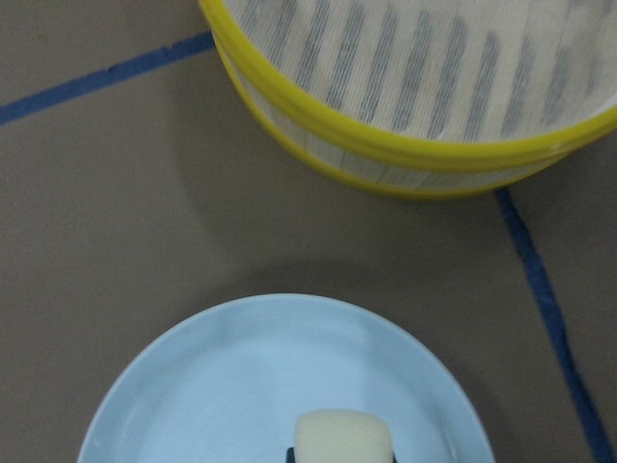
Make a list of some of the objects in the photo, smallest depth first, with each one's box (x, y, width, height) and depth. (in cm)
yellow rimmed fabric basket: [201, 0, 416, 198]; 20.2 cm
light blue plate: [78, 294, 416, 169]; 21.2 cm

